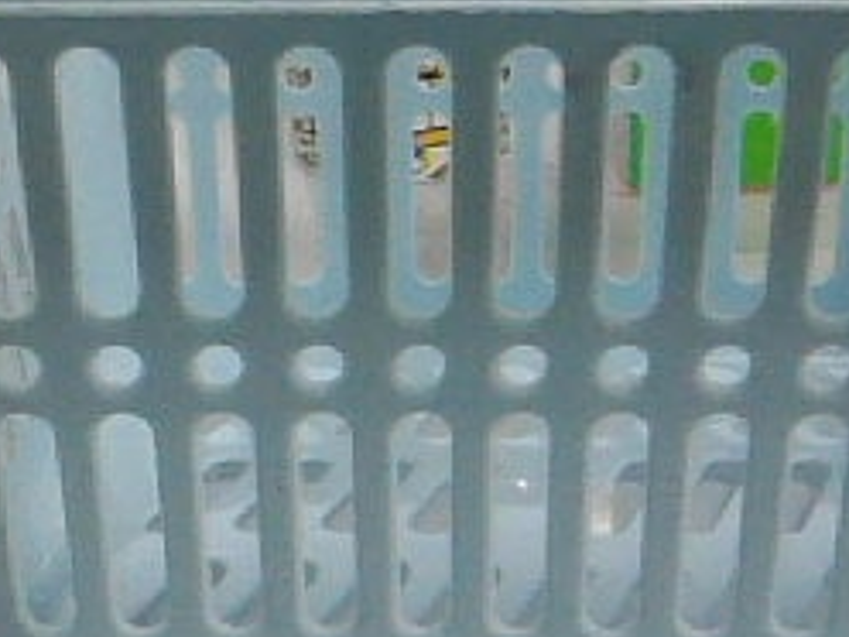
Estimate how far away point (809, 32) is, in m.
0.282
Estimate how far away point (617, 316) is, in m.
0.309
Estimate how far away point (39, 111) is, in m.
0.290
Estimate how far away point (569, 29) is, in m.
0.284
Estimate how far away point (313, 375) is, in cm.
31.7
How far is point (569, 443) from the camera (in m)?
0.322
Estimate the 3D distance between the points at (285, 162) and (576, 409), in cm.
7.2
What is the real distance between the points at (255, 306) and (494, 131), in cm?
5.6
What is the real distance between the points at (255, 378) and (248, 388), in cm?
0.2
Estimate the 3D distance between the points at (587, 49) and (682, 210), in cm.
3.4
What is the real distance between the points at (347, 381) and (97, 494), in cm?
5.5
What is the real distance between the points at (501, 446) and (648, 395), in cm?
3.0
